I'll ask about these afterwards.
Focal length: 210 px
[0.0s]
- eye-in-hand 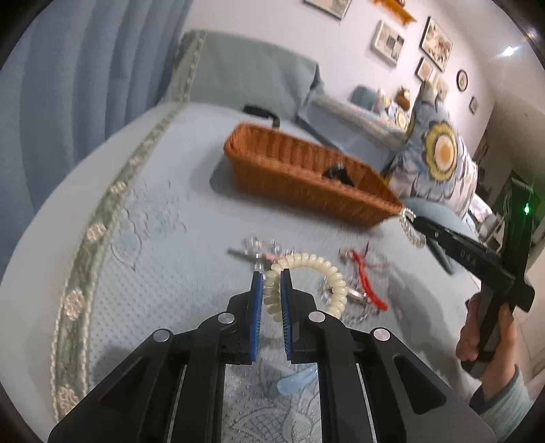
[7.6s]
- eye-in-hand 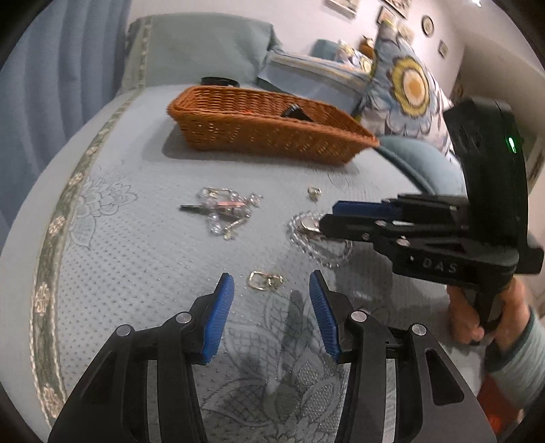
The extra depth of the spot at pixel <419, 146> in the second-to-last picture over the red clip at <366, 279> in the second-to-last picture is 8.6in.
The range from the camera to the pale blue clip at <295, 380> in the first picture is 4.8in.
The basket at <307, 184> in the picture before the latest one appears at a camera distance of 9.8in.
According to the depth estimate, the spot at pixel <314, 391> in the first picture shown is 4.7in from the camera.
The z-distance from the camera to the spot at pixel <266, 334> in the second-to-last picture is 5.8in.
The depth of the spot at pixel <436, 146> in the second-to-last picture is 16.5in.
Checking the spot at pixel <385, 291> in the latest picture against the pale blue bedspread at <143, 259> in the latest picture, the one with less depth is the pale blue bedspread at <143, 259> in the latest picture.
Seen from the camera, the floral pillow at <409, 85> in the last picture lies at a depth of 14.8in.
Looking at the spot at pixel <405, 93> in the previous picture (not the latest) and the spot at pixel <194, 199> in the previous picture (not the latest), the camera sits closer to the spot at pixel <194, 199> in the previous picture (not the latest).
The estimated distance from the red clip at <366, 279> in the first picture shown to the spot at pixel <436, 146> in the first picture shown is 19.1in.
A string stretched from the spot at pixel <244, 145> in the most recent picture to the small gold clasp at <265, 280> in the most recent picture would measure 7.1in.
